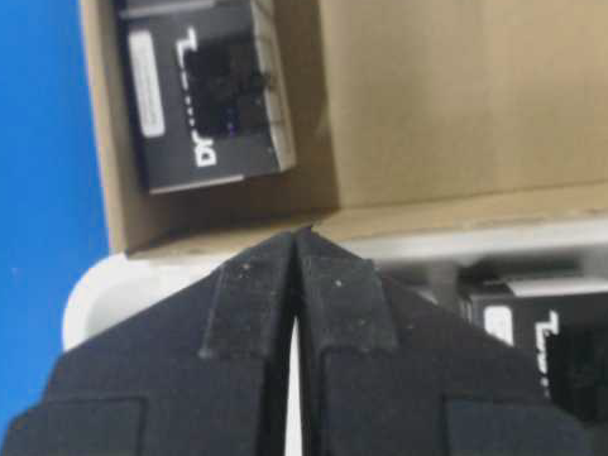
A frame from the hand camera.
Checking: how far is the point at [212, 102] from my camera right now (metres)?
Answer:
0.277
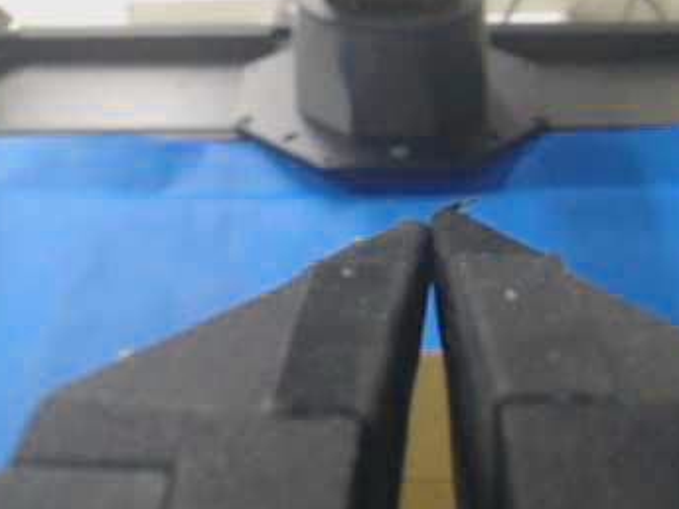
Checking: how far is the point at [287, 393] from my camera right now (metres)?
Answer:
0.098
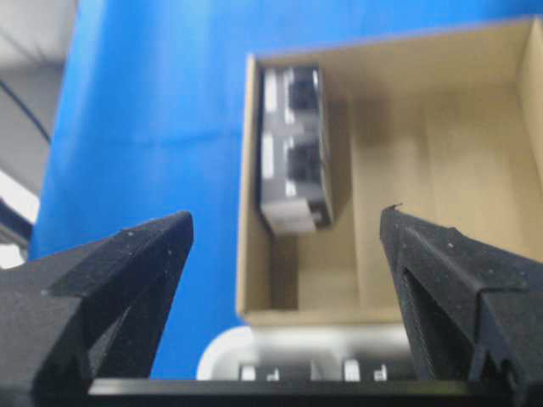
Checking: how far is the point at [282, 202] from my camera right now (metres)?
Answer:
0.393
